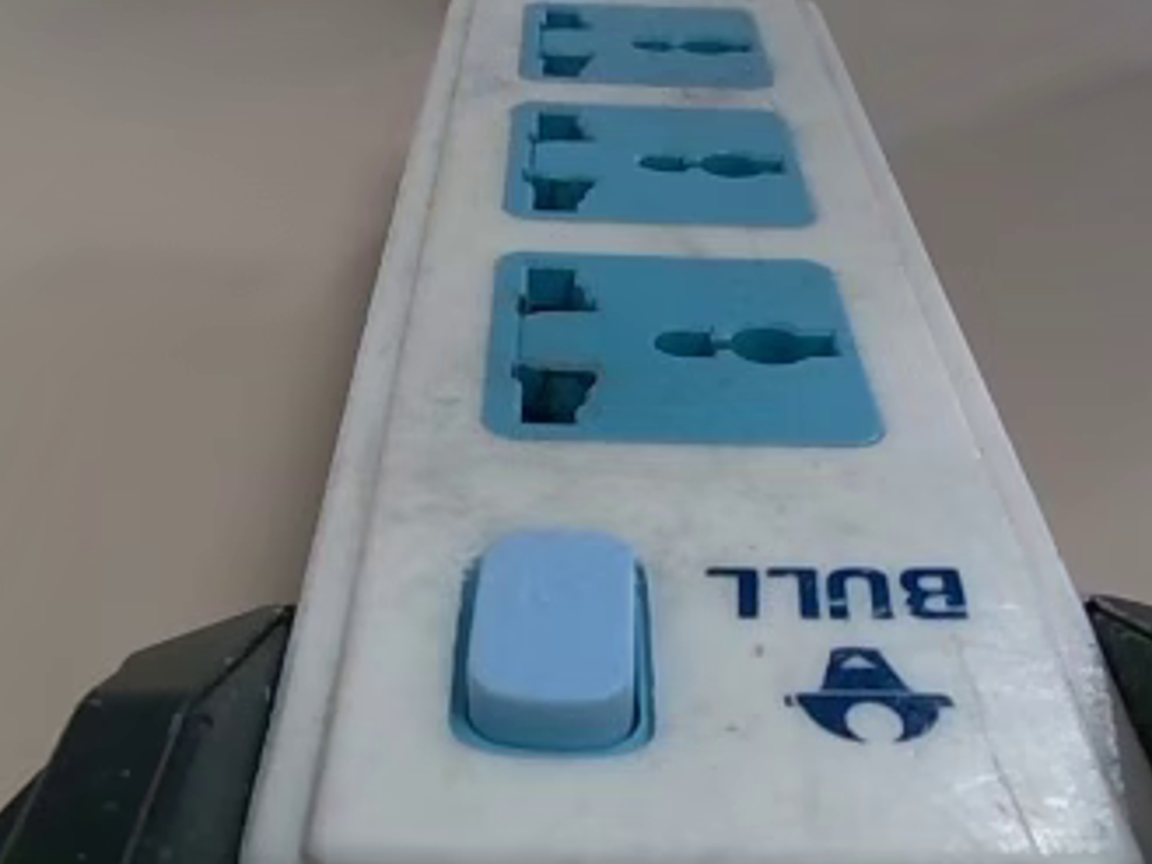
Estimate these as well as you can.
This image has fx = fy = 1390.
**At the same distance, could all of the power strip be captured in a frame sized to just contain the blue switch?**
no

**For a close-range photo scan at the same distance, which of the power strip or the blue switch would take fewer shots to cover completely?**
the blue switch

